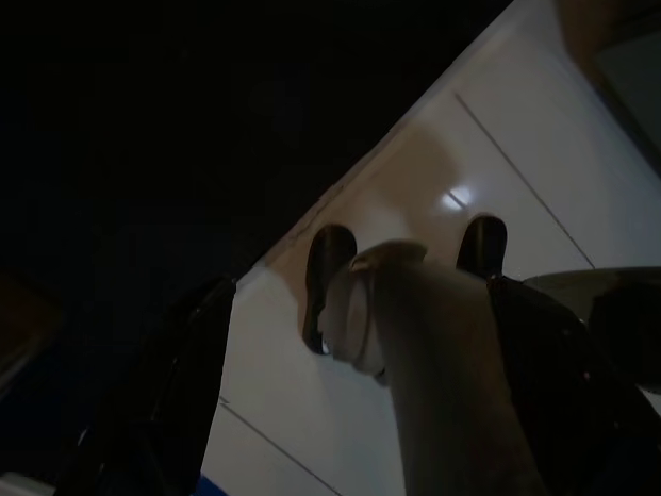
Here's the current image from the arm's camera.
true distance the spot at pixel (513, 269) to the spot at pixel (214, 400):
70.0cm
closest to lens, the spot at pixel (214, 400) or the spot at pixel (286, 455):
the spot at pixel (214, 400)
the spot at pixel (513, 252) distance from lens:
70.9cm
